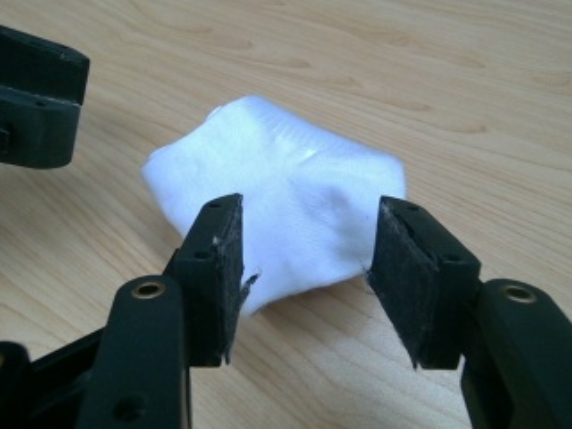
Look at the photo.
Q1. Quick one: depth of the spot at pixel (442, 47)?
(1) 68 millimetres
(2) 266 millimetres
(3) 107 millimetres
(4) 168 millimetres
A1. (2) 266 millimetres

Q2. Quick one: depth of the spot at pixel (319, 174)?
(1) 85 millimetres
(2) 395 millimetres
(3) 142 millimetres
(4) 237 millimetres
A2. (3) 142 millimetres

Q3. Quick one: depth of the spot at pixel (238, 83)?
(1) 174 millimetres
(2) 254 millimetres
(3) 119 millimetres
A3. (2) 254 millimetres

